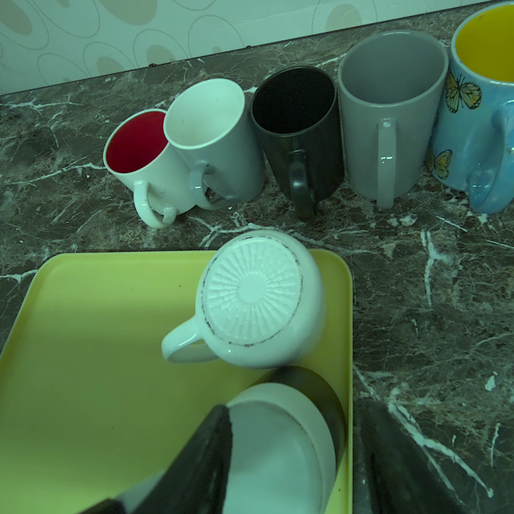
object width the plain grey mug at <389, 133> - 7.6 centimeters
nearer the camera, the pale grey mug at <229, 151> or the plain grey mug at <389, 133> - The plain grey mug
